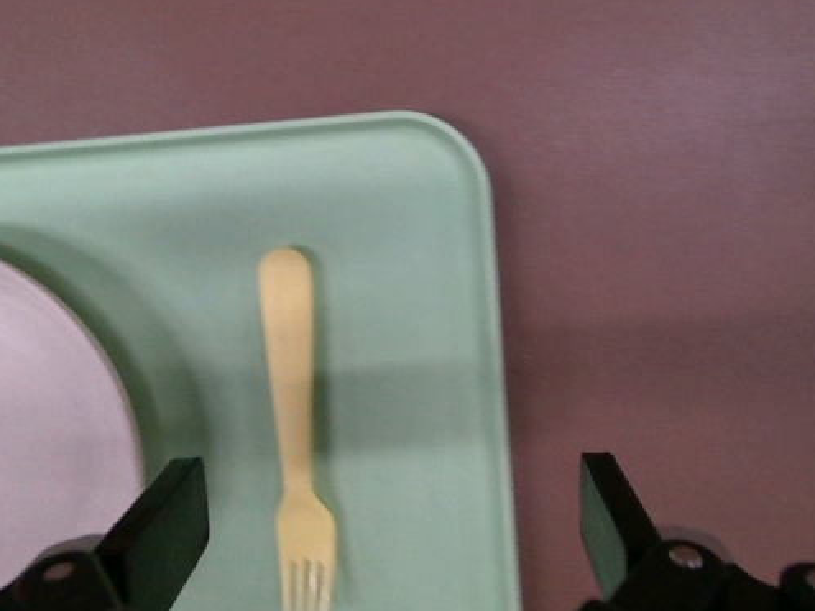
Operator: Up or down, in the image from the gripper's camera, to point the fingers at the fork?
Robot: down
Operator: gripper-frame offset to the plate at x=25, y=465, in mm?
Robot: 168 mm to the left, then 54 mm down, then 108 mm forward
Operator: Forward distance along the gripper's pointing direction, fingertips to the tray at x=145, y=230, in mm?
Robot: roughly 107 mm
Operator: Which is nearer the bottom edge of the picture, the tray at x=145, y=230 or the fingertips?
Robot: the fingertips
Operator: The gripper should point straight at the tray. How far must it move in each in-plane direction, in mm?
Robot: 109 mm to the left, then 49 mm up
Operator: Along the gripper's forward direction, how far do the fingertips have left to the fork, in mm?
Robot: roughly 95 mm
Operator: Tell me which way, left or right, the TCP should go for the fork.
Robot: left
